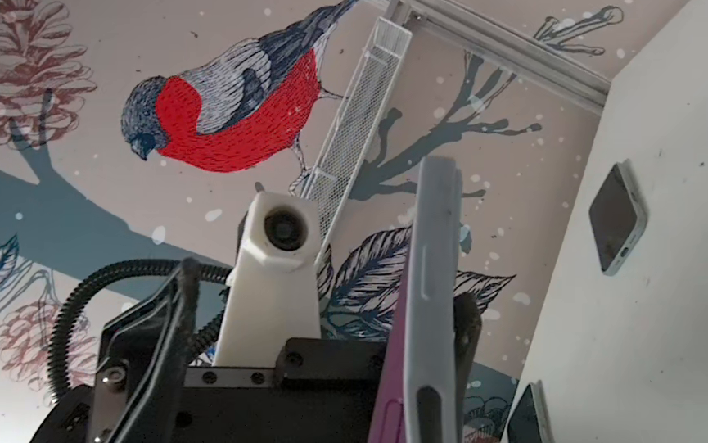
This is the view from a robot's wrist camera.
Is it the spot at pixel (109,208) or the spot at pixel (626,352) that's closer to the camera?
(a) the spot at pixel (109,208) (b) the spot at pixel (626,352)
b
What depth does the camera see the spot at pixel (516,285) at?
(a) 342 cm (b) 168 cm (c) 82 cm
c
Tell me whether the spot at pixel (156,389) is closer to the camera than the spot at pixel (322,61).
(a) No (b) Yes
b
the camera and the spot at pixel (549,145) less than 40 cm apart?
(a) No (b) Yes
a
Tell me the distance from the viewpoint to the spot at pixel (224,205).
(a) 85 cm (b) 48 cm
a
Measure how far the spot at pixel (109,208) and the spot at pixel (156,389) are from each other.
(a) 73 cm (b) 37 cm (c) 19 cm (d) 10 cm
a
